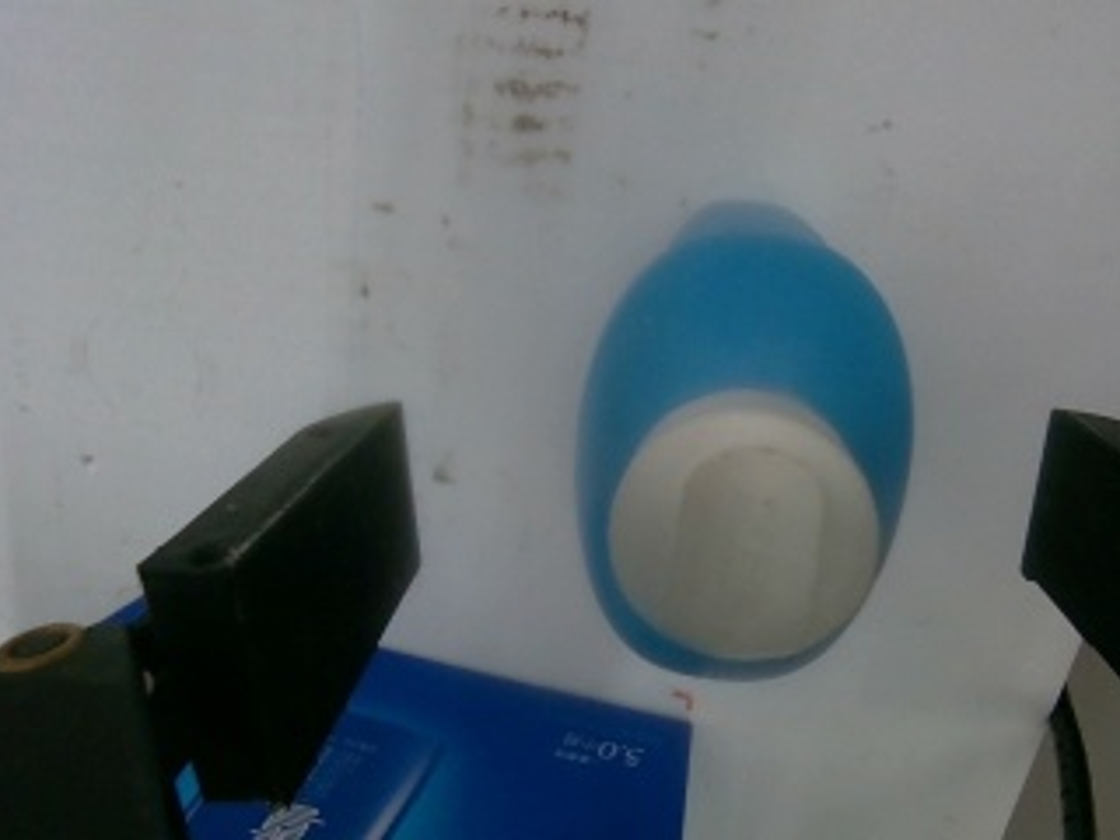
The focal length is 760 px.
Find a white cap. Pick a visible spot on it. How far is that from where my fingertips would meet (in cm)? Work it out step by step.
Where the fingertips would meet: at (713, 463), depth ≈ 11.2 cm
White cap: at (743, 530), depth ≈ 8.3 cm
Ahead = object depth - fingertip depth = 8.3 - 11.2 = -2.9 cm
Right of the fingertips ≈ 0.1 cm
Down from the fingertips ≈ 0.6 cm
Total distance = √(ahead² + right² + down²) = √((-2.9)² + 0.1² + 0.6²) = 3.0 cm
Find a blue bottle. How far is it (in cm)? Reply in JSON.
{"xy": [743, 428], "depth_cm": 8.5}
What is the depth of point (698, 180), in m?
0.256
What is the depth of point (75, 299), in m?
0.295
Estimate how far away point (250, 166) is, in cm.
27.2
